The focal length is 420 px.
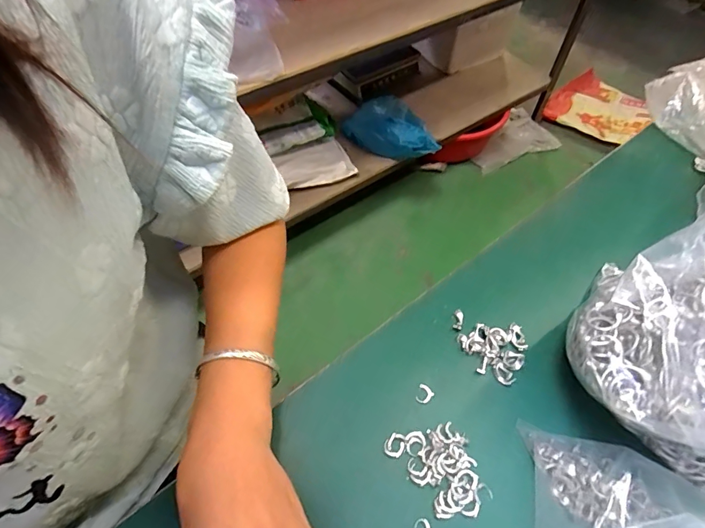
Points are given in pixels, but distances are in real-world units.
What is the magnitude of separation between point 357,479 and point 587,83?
1959 millimetres

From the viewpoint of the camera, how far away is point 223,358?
11.31 inches

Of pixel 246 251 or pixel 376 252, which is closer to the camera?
pixel 246 251

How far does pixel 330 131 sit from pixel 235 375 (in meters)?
1.063

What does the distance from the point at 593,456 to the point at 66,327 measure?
33.1 cm

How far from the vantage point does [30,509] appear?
0.228 m

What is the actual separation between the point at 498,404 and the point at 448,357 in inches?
2.04

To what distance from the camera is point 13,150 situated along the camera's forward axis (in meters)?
0.158

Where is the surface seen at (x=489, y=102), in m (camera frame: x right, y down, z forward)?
(0.463, -0.544, 1.412)

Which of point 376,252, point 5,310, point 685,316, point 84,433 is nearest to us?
point 5,310

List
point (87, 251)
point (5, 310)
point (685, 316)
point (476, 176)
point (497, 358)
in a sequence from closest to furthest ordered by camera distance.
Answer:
1. point (5, 310)
2. point (87, 251)
3. point (685, 316)
4. point (497, 358)
5. point (476, 176)

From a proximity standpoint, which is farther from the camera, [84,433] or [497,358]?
[497,358]

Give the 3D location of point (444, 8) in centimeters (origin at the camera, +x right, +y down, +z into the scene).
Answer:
(21.6, -59.8, 97.8)

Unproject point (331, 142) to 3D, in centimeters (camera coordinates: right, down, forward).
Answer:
(-6.3, -36.5, 125.7)

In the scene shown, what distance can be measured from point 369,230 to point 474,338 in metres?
0.977

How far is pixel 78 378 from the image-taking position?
0.646 feet

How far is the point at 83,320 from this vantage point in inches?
7.46

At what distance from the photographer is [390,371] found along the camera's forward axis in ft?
1.109

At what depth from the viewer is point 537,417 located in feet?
1.057

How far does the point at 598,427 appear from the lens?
12.24 inches

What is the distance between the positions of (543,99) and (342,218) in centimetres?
94.7

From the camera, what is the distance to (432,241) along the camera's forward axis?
1.253 m

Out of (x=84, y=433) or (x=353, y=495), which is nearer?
(x=84, y=433)
